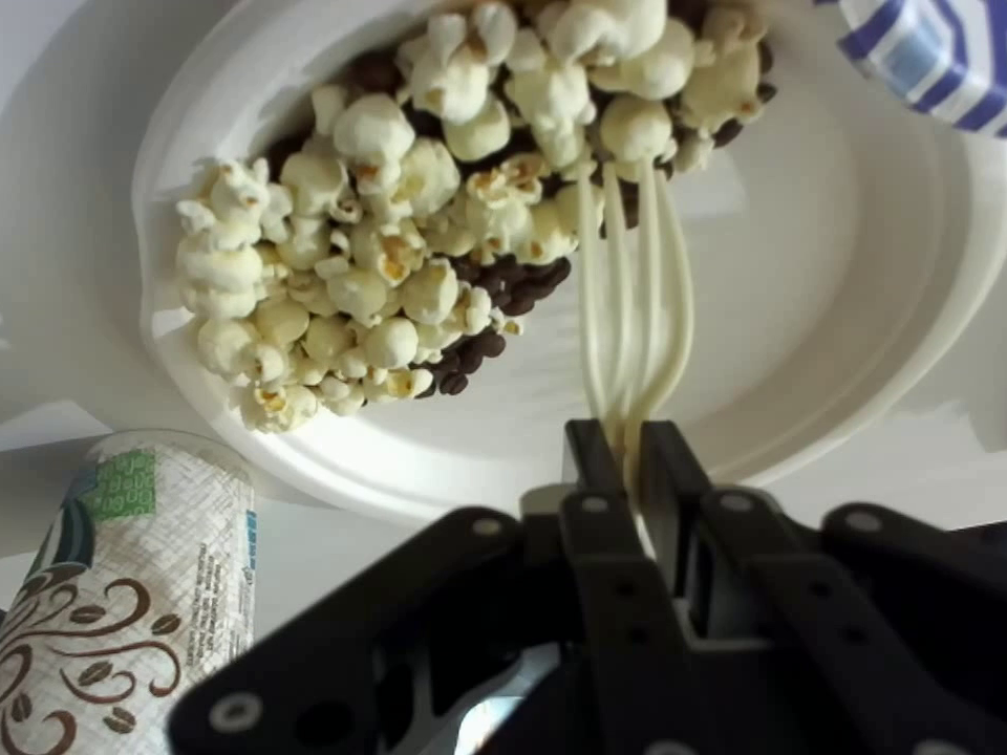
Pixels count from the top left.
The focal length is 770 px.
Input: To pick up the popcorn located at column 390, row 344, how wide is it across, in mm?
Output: about 13 millimetres
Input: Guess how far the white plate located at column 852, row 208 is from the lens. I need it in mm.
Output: about 197 millimetres
